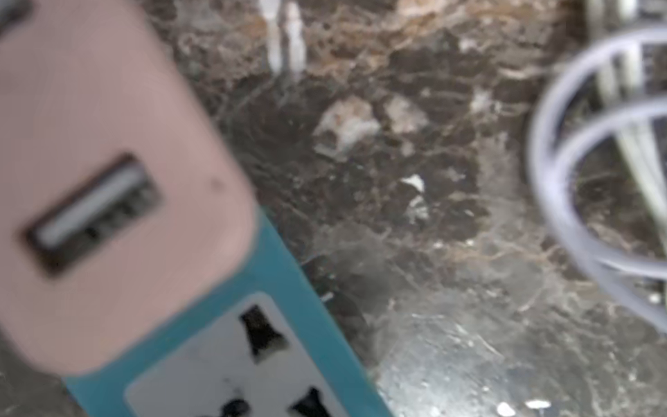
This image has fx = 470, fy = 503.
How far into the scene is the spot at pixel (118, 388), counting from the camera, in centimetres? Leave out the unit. 8.2
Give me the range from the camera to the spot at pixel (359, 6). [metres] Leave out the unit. 0.119
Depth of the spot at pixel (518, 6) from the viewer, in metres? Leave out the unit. 0.128
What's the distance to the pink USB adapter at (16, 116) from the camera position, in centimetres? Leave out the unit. 3.6
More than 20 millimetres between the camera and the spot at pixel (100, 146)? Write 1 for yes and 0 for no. 1
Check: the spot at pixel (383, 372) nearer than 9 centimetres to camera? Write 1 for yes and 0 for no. 0
